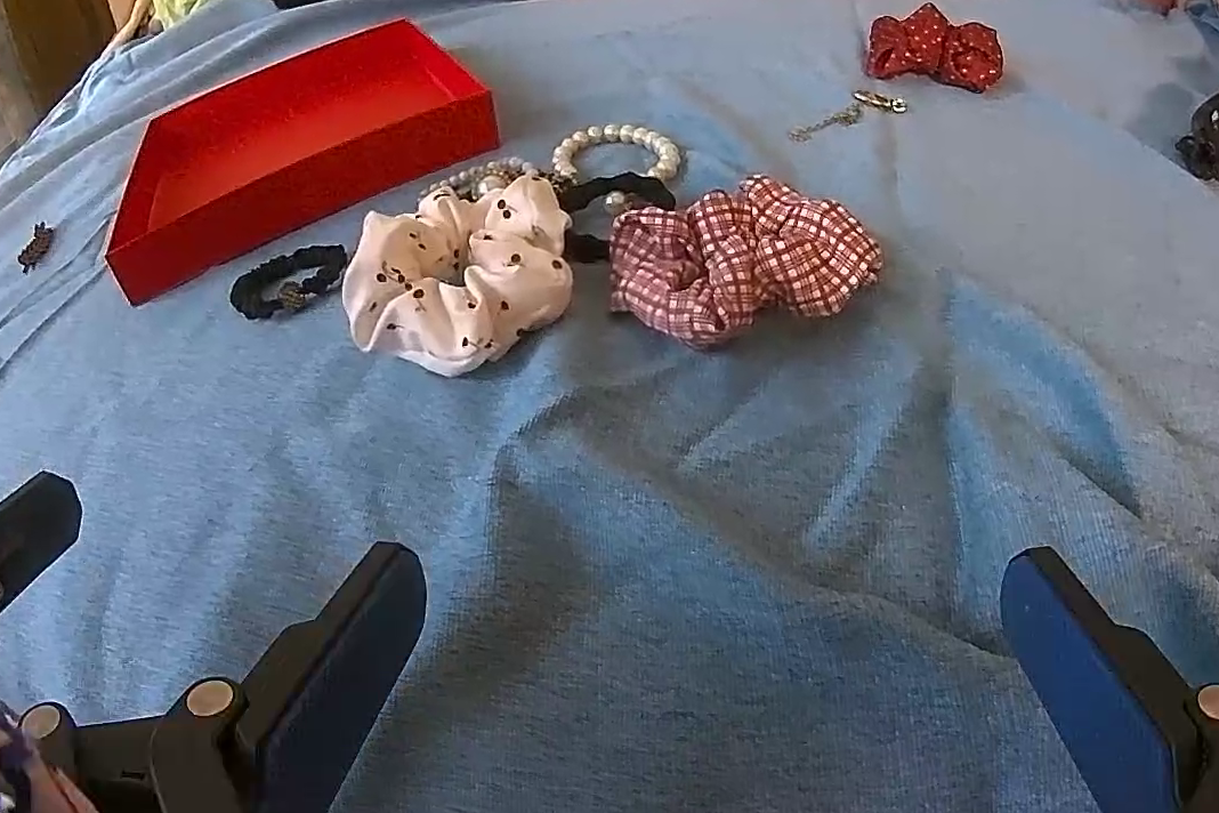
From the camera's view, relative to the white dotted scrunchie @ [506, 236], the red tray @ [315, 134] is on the left.
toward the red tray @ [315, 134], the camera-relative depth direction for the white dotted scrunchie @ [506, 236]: farther
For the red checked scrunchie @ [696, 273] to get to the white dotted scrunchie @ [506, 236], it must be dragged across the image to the left.
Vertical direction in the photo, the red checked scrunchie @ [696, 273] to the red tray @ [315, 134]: up.
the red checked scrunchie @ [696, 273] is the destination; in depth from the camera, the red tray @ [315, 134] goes closer
